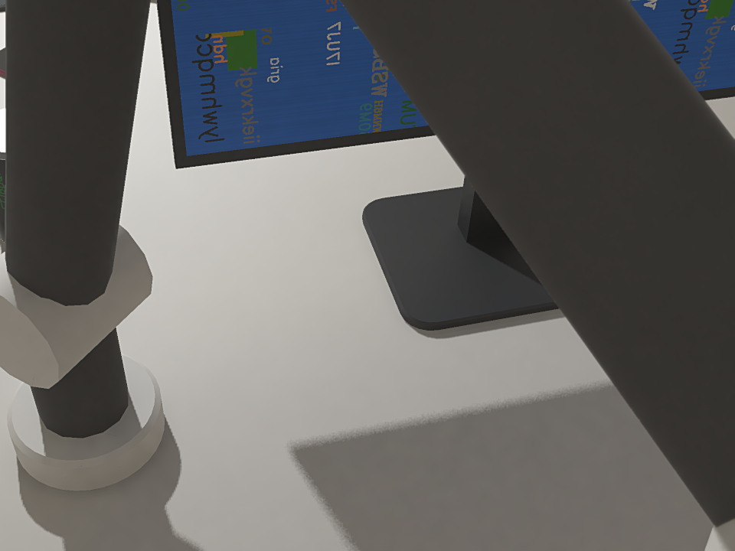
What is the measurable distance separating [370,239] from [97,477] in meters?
0.335

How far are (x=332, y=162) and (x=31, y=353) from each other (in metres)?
0.451

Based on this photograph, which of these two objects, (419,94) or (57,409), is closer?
(419,94)

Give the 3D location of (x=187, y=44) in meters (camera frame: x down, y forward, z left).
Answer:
(-0.157, 0.665, 0.122)

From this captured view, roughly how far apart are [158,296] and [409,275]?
0.218 m

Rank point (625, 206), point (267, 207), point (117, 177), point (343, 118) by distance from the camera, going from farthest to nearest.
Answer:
1. point (267, 207)
2. point (343, 118)
3. point (117, 177)
4. point (625, 206)

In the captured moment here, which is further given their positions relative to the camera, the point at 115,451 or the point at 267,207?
the point at 267,207

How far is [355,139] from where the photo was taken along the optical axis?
2.499 ft

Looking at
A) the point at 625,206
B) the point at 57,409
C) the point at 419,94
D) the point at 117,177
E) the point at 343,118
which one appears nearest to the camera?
the point at 625,206

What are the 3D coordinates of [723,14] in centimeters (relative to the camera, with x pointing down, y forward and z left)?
(-20.7, 77.5, -28.2)

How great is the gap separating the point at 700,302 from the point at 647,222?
2.3cm

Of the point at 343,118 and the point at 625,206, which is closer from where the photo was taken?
the point at 625,206

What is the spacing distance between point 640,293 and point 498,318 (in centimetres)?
59.7

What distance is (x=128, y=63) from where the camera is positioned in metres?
0.460

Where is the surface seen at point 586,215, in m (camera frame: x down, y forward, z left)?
(-0.015, 0.241, -0.054)

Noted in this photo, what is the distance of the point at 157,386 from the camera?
725mm

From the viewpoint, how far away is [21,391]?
713 mm

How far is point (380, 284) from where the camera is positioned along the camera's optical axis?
86.0 centimetres

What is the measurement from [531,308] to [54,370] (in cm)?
41.1

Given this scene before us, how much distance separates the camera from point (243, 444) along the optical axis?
73.1 centimetres

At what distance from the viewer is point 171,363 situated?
78.4 centimetres

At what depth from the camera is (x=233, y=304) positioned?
834mm

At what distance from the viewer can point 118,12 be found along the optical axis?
42.7 cm
